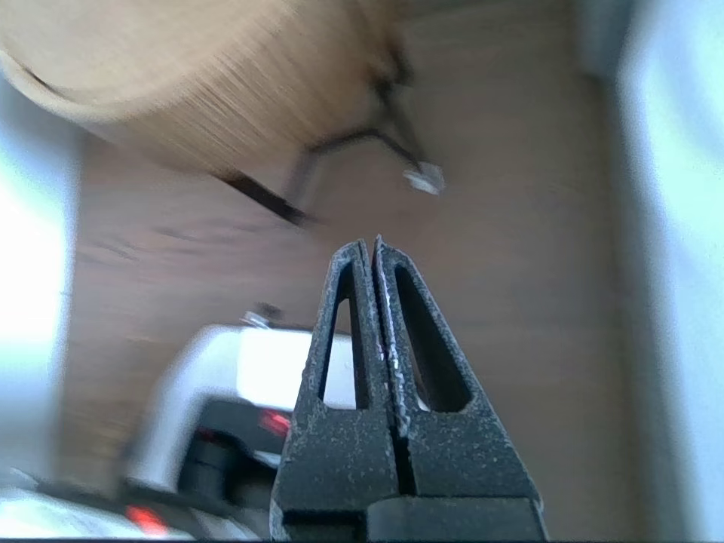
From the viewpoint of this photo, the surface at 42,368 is 105.8 centimeters away.
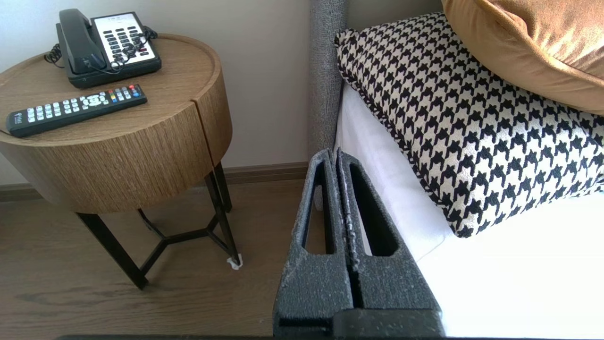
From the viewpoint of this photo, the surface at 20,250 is 91.5 centimeters away.
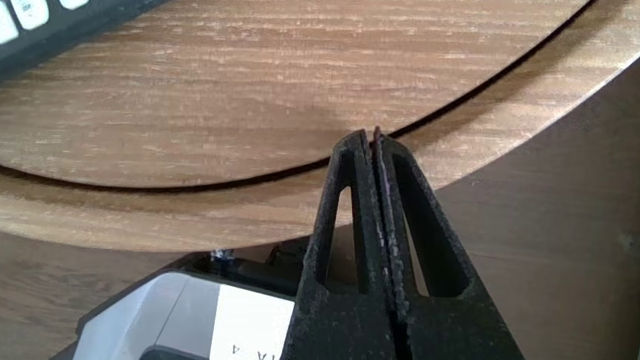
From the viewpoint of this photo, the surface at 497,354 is 7.2 centimeters away.
